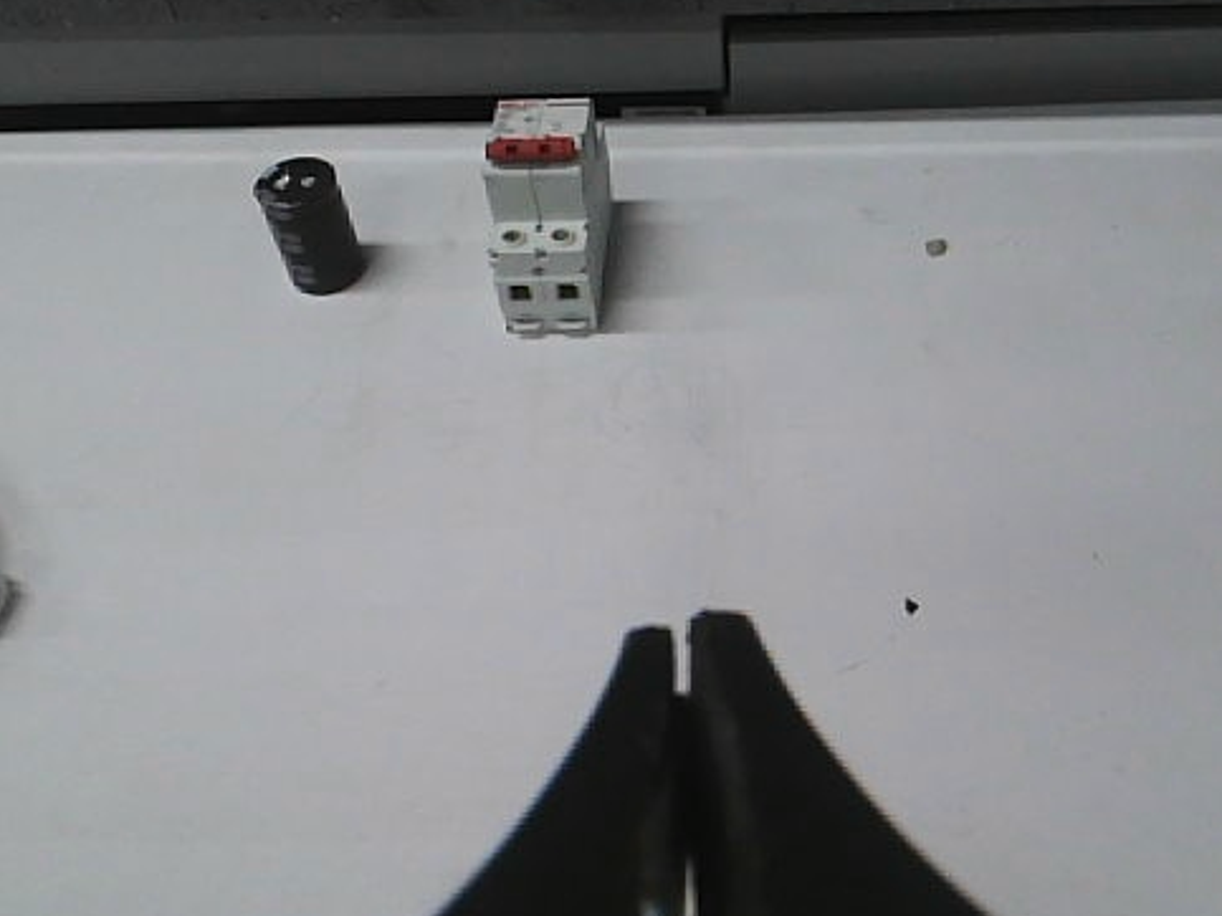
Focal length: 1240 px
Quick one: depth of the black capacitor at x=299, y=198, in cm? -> 45.9 cm
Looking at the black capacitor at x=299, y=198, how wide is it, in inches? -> 1.1 in
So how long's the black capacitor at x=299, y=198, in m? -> 0.051 m
